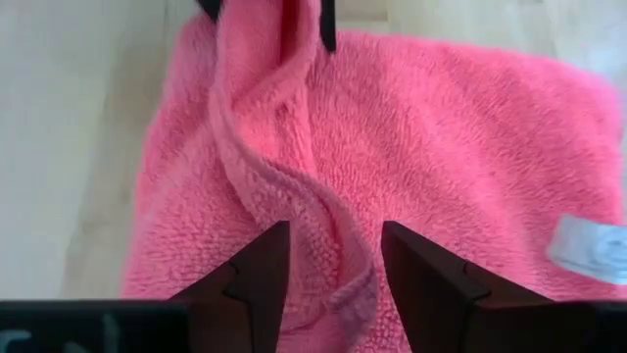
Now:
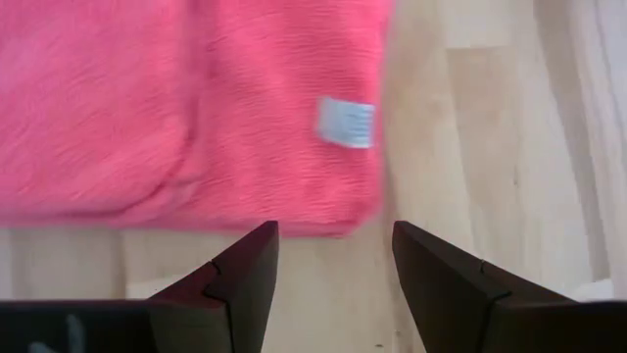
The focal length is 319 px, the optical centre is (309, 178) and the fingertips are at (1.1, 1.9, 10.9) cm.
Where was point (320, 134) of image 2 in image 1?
[563, 263]
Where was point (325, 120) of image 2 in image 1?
[572, 245]
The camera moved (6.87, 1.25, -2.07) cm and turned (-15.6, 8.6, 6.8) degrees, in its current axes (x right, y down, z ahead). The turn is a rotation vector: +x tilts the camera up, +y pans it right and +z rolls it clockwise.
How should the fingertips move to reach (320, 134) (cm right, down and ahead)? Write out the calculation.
In image 1: (563, 263)
Lens distortion: small
With the camera's turn undone = (563, 263) rotated by (15.6, -8.6, -6.8) degrees = (491, 146)
Shift in x = 491 - 320 = 171 px
Pixels from centre = 491 - 309 = 182 px
Depth = (focal length * move right - pixels from centre * move ahead) / shift = (319 * 6.87 - 182 * (-2.07)) / 171 = (2191.53 - (-376.74)) / 171 = 2568.27 / 171 = 15.0 cm
Right of the camera = (x - centre x) * depth / focal length = (320 - 309) * 15.0 / 319 = 0.5 cm
Down from the camera = (y - centre y) * depth / focal length = (134 - 178) * 15.0 / 319 = -2.1 cm
From the fingertips = (right, down, depth) - fingertips = (0.5, -2.1, 15.0) - (1.1, 1.9, 10.9) = (-0.6, -4.0, 4.1) cm
Is that point where the fingertips would close? no
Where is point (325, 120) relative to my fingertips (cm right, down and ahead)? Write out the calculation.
In image 1: (572, 245)
Lens distortion: small
With the camera's turn undone = (572, 245) rotated by (15.6, -8.6, -6.8) degrees = (499, 129)
Shift in x = 499 - 325 = 174 px
Pixels from centre = 499 - 309 = 190 px
Depth = (focal length * move right - pixels from centre * move ahead) / shift = (319 * 6.87 - 190 * (-2.07)) / 174 = (2191.53 - (-393.3)) / 174 = 2584.83 / 174 = 14.9 cm
Right of the camera = (x - centre x) * depth / focal length = (325 - 309) * 14.9 / 319 = 0.7 cm
Down from the camera = (y - centre y) * depth / focal length = (120 - 178) * 14.9 / 319 = -2.7 cm
From the fingertips = (right, down, depth) - fingertips = (0.7, -2.7, 14.9) - (1.1, 1.9, 10.9) = (-0.4, -4.6, 4.0) cm
Is that point where the fingertips would close? no
